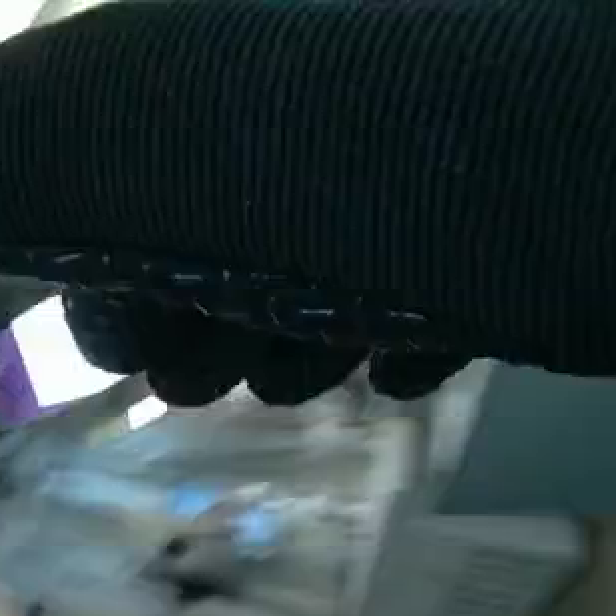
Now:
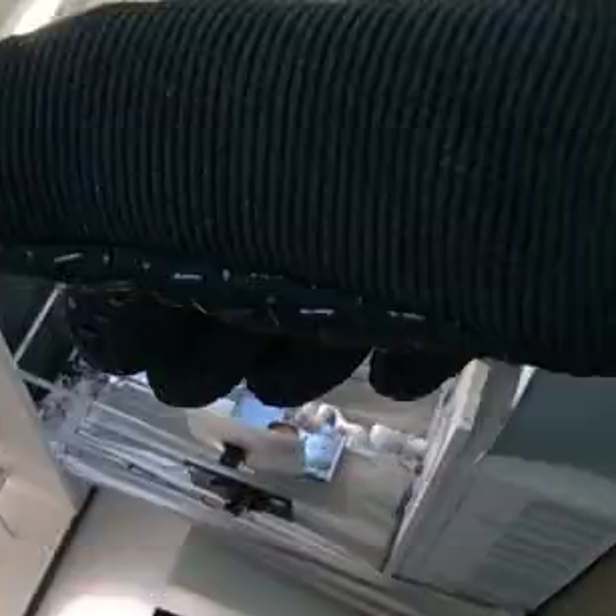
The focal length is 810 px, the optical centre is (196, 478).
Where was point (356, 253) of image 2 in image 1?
on the gripper
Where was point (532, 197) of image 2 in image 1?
on the gripper
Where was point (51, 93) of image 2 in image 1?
on the gripper
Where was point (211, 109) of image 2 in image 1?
moved
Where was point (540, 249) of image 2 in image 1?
on the gripper
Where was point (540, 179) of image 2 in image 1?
on the gripper
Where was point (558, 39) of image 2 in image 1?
on the gripper
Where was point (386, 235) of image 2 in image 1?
on the gripper
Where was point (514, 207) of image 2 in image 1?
on the gripper
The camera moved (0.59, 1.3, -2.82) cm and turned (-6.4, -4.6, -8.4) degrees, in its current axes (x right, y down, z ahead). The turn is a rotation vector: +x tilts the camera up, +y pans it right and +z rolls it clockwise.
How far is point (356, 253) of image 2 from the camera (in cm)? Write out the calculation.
In image 1: it moves with the camera, so can't triangulate
Depth ≈ 7.3 cm
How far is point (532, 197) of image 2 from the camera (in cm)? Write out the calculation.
In image 1: it moves with the camera, so can't triangulate
Depth ≈ 6.6 cm
